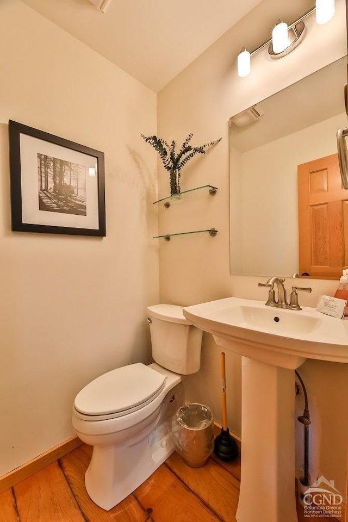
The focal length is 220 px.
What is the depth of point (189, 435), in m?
1.105
